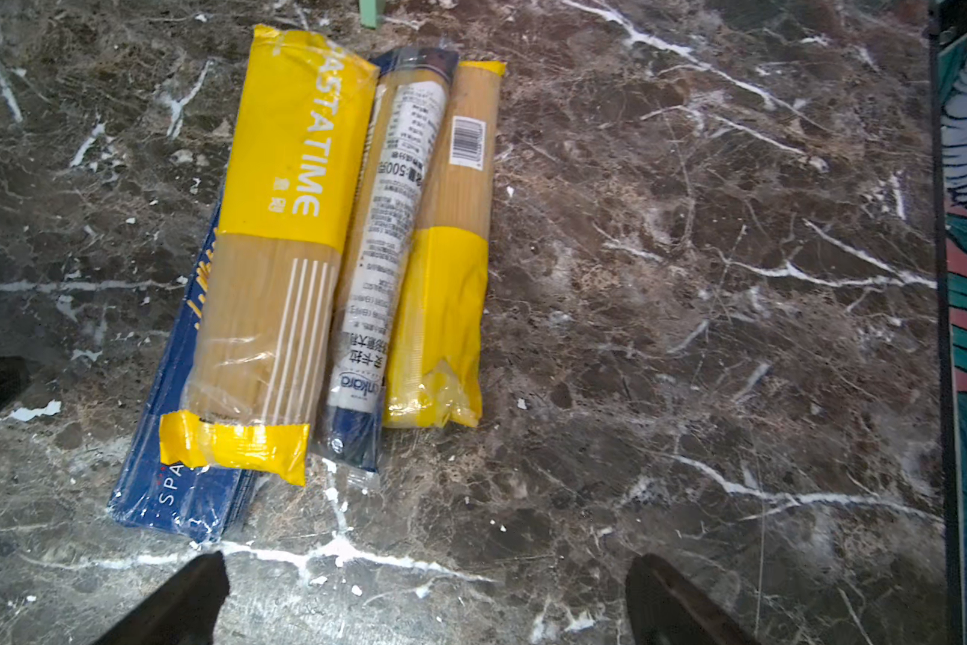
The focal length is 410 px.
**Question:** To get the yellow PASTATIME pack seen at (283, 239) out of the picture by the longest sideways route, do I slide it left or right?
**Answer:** right

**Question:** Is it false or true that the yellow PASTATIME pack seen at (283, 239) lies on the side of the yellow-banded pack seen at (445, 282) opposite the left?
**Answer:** false

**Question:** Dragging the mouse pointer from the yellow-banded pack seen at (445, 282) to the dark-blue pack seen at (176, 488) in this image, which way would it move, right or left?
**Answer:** left

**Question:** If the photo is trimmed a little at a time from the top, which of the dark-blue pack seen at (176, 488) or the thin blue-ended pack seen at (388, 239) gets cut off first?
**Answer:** the thin blue-ended pack

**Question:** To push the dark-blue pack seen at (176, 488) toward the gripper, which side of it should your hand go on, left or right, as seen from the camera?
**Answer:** left

